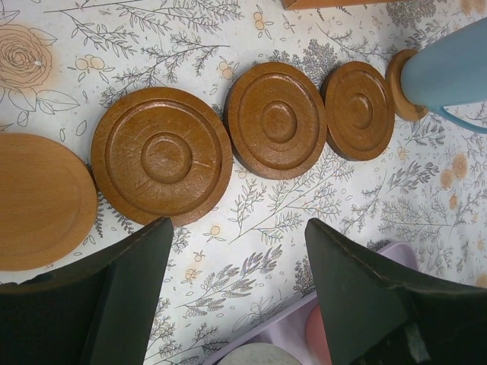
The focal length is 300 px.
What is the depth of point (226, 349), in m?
0.254
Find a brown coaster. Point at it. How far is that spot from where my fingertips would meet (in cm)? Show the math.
Where the fingertips would meet: pixel (237, 223), depth ≈ 14.9 cm
Brown coaster: pixel (161, 147), depth ≈ 23.1 cm
Forward = object depth - fingertip depth = 23.1 - 14.9 = 8.2 cm
Right of the fingertips ≈ -6.2 cm
Down from the fingertips ≈ -4.9 cm
Distance = sqrt(forward^2 + right^2 + down^2) = sqrt(8.2^2 + (-6.2)^2 + (-4.9)^2) = 11.4 cm
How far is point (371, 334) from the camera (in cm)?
7.5
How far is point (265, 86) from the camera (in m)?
0.269
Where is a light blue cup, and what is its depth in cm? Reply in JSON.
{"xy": [445, 75], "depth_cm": 30.7}
